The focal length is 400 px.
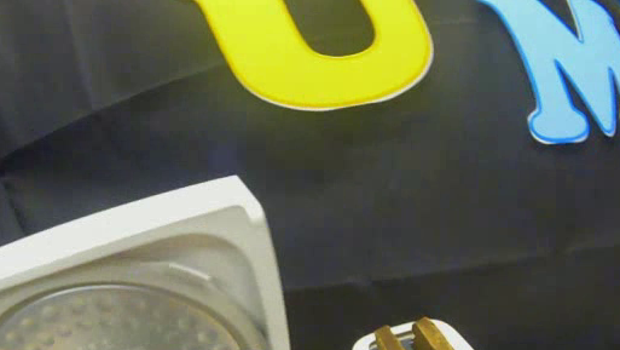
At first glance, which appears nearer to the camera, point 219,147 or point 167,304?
point 167,304

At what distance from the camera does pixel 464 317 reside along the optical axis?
0.546m

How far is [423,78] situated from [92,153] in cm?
52.3

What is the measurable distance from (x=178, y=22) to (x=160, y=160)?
249 mm

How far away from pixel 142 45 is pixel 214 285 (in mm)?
501

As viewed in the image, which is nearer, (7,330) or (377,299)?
(7,330)

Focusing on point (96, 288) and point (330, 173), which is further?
point (330, 173)

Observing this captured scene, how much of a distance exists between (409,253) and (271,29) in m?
0.392

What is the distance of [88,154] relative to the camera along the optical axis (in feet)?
1.853

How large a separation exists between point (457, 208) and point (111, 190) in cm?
52.7

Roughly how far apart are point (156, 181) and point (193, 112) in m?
0.135

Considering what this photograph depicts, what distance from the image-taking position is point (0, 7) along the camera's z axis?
556mm

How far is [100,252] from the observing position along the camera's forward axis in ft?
0.508

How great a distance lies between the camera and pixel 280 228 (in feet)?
1.845

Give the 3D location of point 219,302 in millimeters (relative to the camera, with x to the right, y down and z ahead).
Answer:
(-46, 75, 189)

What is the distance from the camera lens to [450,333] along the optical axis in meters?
0.397

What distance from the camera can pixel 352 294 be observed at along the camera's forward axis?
22.19 inches

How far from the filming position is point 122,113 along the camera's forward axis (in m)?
0.558

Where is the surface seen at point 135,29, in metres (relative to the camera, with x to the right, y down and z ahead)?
(-0.235, -0.275, 0.539)

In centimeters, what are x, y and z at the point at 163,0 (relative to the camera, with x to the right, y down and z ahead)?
(-18.2, -32.0, 52.8)

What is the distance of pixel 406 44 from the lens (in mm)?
507
